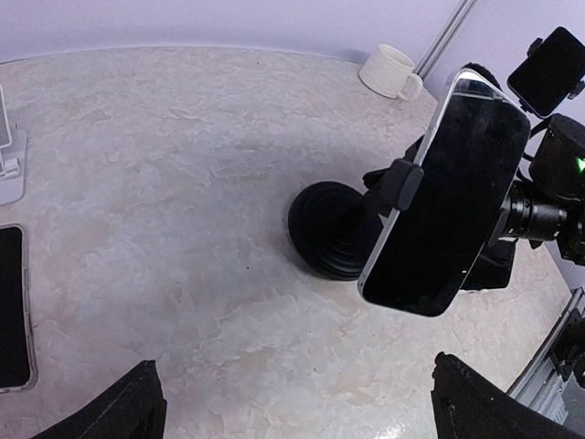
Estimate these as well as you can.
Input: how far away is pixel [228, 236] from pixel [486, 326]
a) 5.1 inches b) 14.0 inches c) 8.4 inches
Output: b)
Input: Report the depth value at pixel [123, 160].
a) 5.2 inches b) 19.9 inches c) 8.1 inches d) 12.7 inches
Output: d)
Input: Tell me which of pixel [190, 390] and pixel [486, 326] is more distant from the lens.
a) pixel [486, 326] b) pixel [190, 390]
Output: a)
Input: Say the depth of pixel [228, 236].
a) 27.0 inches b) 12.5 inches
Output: b)
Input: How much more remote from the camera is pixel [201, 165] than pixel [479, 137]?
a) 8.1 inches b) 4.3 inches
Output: a)
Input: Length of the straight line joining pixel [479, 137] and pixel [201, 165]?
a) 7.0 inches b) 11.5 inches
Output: b)
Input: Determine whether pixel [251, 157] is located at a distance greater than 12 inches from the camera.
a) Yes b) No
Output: a)
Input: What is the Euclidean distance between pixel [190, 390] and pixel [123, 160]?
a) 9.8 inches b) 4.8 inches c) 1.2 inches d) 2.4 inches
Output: a)
